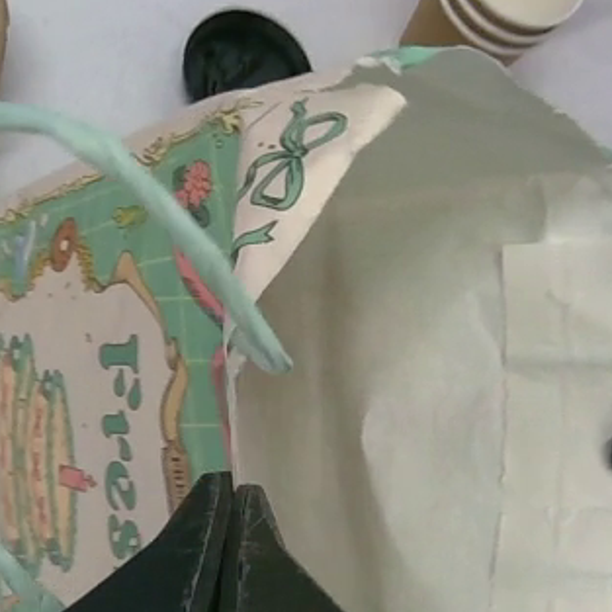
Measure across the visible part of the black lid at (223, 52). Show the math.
Actual span: about 7.7 cm
Edges: (183, 62), (292, 36)
Span in pixels = sqrt((292 - 183)^2 + (62 - 36)^2) = 112 px
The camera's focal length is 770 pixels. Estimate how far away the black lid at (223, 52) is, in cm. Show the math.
Depth = focal length * actual span / span in pixels = 770 * 7.7 / 112 = 52.9 cm
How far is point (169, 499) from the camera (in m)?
0.19
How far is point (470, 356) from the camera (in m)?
0.28
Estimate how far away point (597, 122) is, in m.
0.60
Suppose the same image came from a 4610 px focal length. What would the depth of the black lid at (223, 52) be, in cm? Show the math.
Depth = focal length * actual span / span in pixels = 4610 * 7.7 / 112 = 316.9 cm
